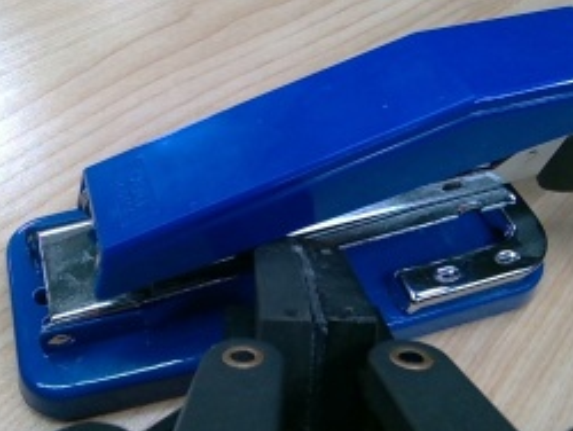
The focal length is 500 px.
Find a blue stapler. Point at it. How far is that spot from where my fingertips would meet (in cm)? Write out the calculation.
Where the fingertips would meet: at (289, 282), depth: about 11.2 cm
Blue stapler: at (358, 166), depth: about 8.8 cm
Ahead = object depth - fingertip depth = 8.8 - 11.2 = -2.4 cm
Right of the fingertips: about 1.0 cm
Down from the fingertips: about -2.1 cm
Distance = sqrt(ahead^2 + right^2 + down^2) = sqrt((-2.4)^2 + 1.0^2 + (-2.1)^2) = 3.3 cm
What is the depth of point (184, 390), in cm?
10.6
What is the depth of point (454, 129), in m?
0.089
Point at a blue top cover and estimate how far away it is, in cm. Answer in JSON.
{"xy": [475, 90], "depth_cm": 8.8}
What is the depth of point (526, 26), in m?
0.100
